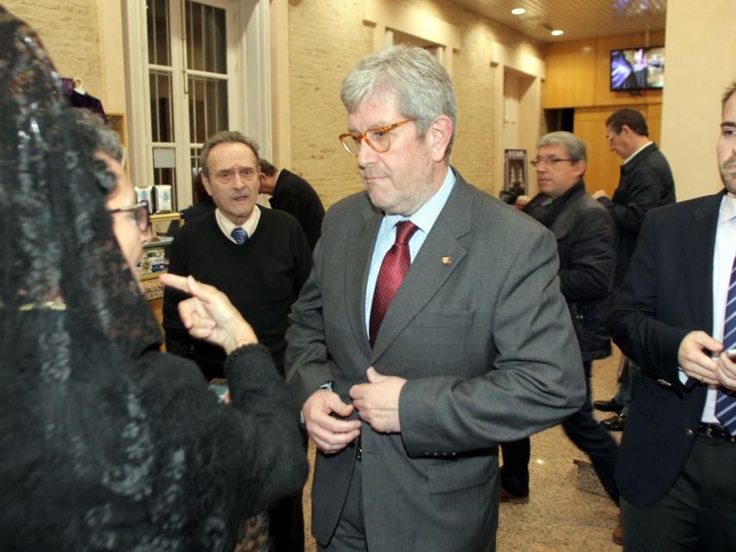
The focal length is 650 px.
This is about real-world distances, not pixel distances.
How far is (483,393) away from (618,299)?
86 centimetres

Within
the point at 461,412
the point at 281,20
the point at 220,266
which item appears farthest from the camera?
the point at 281,20

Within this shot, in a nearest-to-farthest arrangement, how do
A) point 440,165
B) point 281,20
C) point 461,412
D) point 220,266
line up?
point 461,412, point 440,165, point 220,266, point 281,20

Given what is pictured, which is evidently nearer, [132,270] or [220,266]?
[132,270]

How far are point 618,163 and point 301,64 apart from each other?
980cm

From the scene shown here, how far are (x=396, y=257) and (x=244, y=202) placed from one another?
136 cm

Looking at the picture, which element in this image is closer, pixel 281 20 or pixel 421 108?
pixel 421 108

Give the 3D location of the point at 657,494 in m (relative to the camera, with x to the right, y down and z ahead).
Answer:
(0.83, 0.63, 1.87)

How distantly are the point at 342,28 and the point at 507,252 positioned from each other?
7.42 meters

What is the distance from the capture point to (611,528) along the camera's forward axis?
338 centimetres

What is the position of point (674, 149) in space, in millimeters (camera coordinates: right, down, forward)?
(2505, -1036, 5313)

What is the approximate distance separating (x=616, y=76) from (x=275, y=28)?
9.94 meters

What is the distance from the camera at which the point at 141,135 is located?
18.6ft

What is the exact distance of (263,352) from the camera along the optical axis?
1304 millimetres

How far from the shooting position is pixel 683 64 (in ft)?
16.9

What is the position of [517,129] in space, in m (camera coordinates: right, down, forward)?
(3.49, -3.41, 15.09)

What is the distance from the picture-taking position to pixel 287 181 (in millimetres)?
5462

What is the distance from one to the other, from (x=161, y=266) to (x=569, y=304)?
8.70 ft

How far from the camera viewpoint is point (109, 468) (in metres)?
0.90

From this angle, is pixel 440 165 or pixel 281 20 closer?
pixel 440 165

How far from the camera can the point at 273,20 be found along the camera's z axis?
7075 millimetres

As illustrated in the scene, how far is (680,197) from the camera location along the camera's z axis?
17.7ft

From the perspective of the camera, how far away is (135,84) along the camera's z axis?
5.55 m
